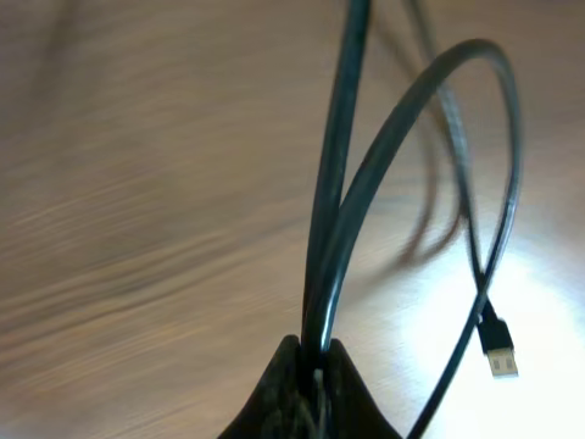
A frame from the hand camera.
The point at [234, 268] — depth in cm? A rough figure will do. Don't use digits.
twenty-four centimetres
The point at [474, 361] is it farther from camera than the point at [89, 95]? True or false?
true
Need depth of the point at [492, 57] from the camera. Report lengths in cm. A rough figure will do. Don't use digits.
twenty-three centimetres
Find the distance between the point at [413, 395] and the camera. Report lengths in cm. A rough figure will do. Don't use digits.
twenty-six centimetres
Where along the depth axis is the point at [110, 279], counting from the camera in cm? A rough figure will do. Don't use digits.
twenty-three centimetres
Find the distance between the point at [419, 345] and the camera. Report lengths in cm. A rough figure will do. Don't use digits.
twenty-five centimetres
